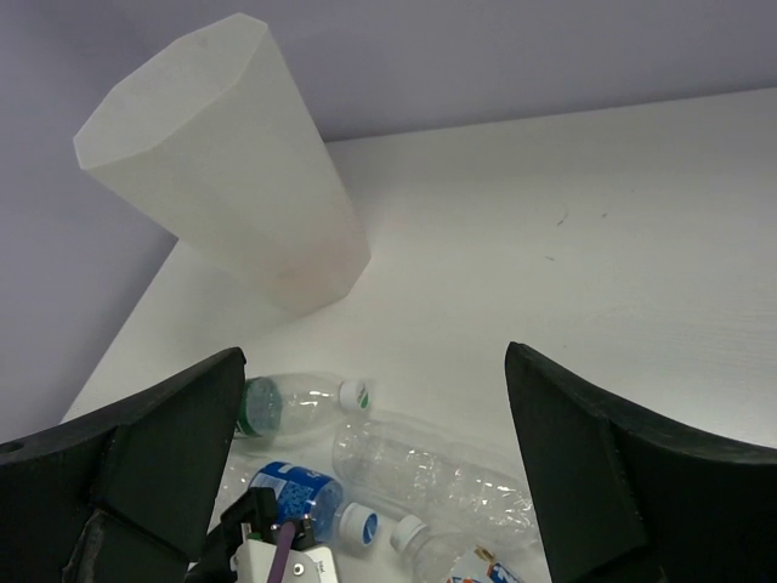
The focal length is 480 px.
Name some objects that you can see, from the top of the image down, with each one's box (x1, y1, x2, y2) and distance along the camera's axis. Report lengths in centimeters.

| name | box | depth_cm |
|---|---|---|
| white trash bin | [74, 13, 369, 315] | 39.7 |
| clear plastic bottle | [236, 373, 369, 438] | 49.7 |
| clear plastic bottle | [333, 414, 539, 550] | 44.8 |
| clear plastic bottle | [391, 515, 522, 583] | 33.5 |

